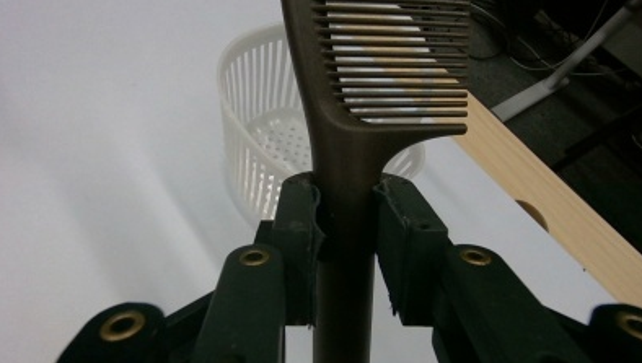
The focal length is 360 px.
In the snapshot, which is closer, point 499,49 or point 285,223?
point 285,223

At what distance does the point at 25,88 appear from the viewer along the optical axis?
0.28 metres

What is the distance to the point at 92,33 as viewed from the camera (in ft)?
1.05

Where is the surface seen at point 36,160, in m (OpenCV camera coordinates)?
(-0.208, -0.016, 0.253)

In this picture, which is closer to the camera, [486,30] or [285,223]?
[285,223]

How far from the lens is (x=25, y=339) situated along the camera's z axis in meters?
0.20

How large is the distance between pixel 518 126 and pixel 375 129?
4.704 feet

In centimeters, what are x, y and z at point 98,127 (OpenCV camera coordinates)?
(-17.6, -4.3, 27.6)

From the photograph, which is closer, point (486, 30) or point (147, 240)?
point (147, 240)

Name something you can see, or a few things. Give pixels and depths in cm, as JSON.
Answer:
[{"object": "perforated floor", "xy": [281, 137], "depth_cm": 30.1}]

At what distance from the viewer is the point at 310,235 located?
0.07 m

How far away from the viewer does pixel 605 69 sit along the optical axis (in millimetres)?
1417

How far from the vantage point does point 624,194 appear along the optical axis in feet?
4.03

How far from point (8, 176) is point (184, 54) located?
0.17m

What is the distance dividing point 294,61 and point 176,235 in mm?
195

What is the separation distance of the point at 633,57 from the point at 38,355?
162.7 centimetres

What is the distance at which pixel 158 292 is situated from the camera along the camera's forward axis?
8.99 inches

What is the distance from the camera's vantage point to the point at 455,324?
0.07 metres
